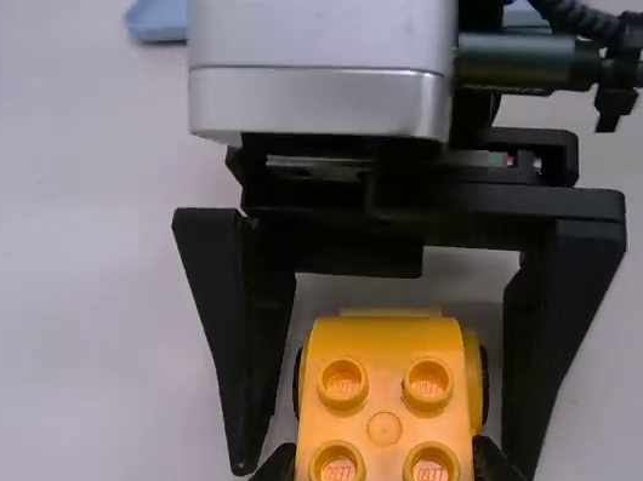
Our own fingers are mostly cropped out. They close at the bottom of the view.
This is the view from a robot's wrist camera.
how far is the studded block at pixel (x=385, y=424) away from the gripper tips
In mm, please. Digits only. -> 13
